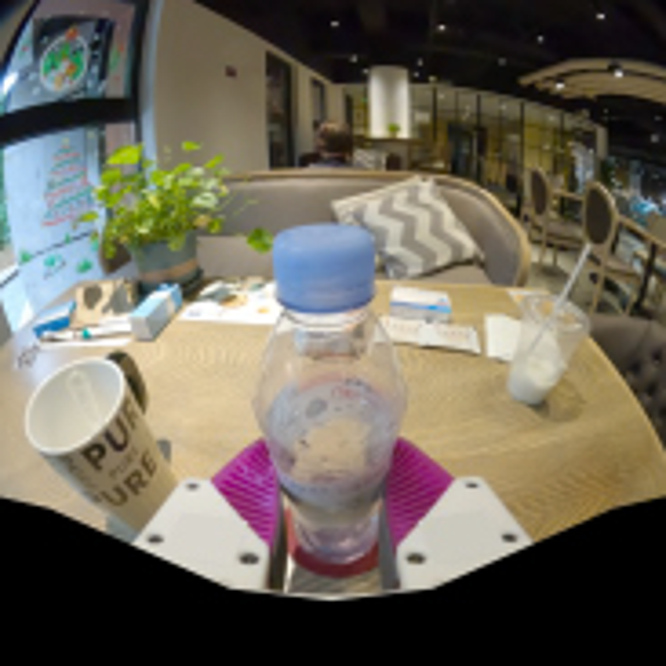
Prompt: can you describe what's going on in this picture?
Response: a gripper is reaching over a wooden table in what looks like a cafe, with a clear bottle held between its jaws. a mug, a potted plant, a plastic cup and some small boxes and papers are around the table. behind it there's a curved sofa, some chairs and a person's head in the distance.

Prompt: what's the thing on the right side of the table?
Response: a clear plastic cup with a straw

Prompt: Which is the more distant of point (311, 209) and point (405, 325)?
Response: point (311, 209)

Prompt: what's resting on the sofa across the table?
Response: a zigzag patterned cushion

Prompt: Along the viewing direction, how far away is the white mug at (100, 438)?
Response: 13.1 cm

Prompt: Is the camera closer to point (551, 496) than to point (402, 511)?
Response: no

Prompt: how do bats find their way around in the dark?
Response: many of them make high-pitched calls and listen for the echoes.

Prompt: Which lies at a shorter distance from the camera: point (220, 307) or point (438, 140)?
Response: point (220, 307)

